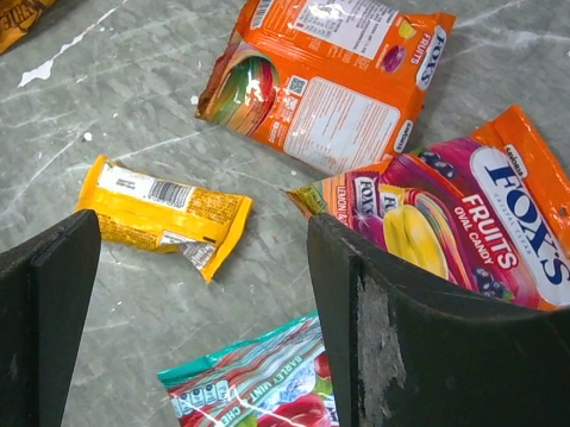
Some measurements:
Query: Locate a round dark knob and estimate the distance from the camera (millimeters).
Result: This photo doesn't show any round dark knob.
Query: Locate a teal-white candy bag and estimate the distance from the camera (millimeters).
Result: [260, 400], 281 millimetres
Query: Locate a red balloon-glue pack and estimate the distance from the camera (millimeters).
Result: This image doesn't seem to have a red balloon-glue pack in it.
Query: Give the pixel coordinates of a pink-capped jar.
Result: I don't see the pink-capped jar anywhere in the frame.
